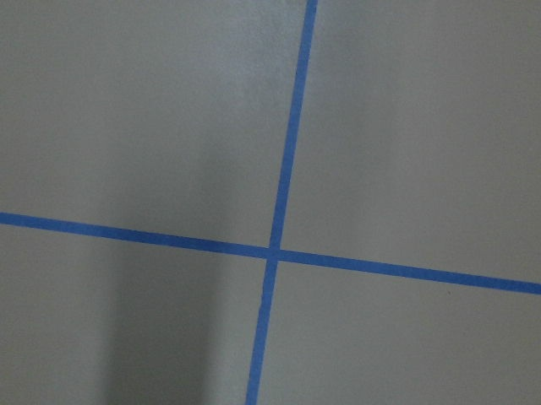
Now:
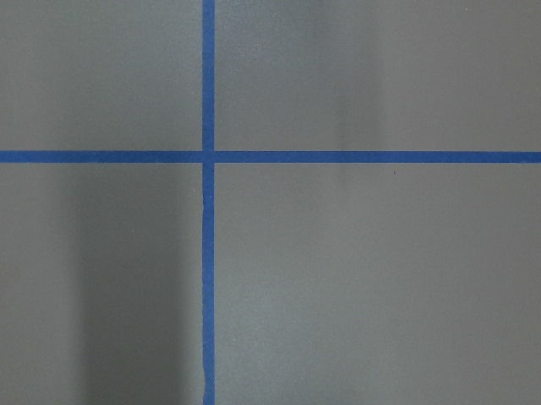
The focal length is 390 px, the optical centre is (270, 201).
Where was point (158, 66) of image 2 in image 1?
[239, 164]
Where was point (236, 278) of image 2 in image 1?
[283, 377]
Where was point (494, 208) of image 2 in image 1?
out of view
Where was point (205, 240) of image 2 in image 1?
[259, 335]
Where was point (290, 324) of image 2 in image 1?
out of view
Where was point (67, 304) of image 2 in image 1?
[116, 379]
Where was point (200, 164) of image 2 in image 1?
[265, 260]
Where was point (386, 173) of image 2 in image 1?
[440, 292]
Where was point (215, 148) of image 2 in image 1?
[281, 248]
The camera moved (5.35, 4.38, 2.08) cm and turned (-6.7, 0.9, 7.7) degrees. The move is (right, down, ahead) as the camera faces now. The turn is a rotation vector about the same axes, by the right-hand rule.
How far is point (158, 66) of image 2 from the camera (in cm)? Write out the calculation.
Same point in image 1: (239, 164)
Lens distortion: small
Corrected for the turn = (239, 164) rotated by (6.7, -0.9, -7.7) degrees = (224, 122)
Disparity in x = 224 − 158 = 66 px
Pixels from centre = 224 − 270 = -46 px
Depth = (focal length × move right − pixels from centre × move ahead) ÷ disparity = (390 × 5.35 − (-46) × 2.08) ÷ 66 = (2086.5 − (-95.68)) ÷ 66 = 2182.18 ÷ 66 = 33.1 cm
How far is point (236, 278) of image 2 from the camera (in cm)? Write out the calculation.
Same point in image 1: (283, 377)
Lens distortion: small
Corrected for the turn = (283, 377) rotated by (6.7, -0.9, -7.7) degrees = (296, 322)
Disparity in x = 296 − 236 = 60 px
Pixels from centre = 296 − 270 = 26 px
Depth = (focal length × move right − pixels from centre × move ahead) ÷ disparity = (390 × 5.35 − 26 × 2.08) ÷ 60 = (2086.5 − 54.08) ÷ 60 = 2032.42 ÷ 60 = 33.9 cm
